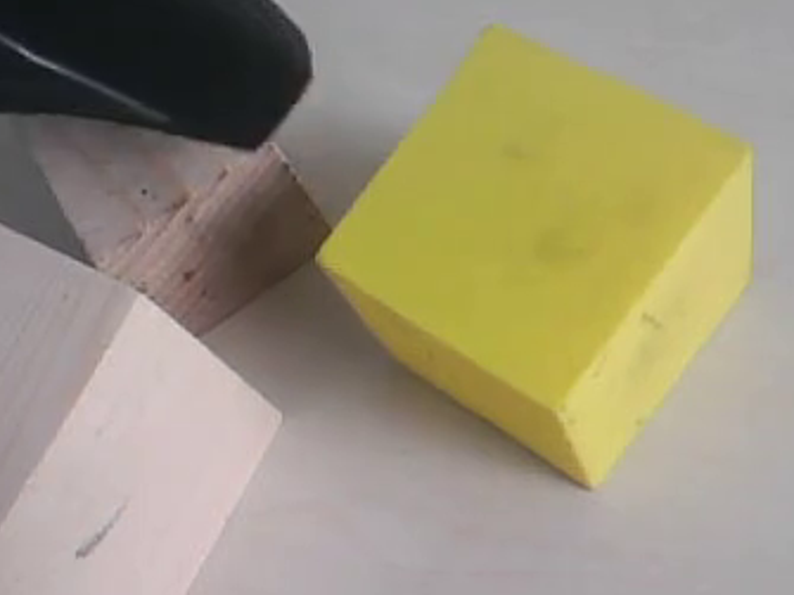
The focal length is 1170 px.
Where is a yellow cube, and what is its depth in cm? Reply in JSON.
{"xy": [541, 252], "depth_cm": 21.7}
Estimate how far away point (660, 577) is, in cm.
25.4
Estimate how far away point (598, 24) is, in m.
0.30
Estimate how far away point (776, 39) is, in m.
0.28
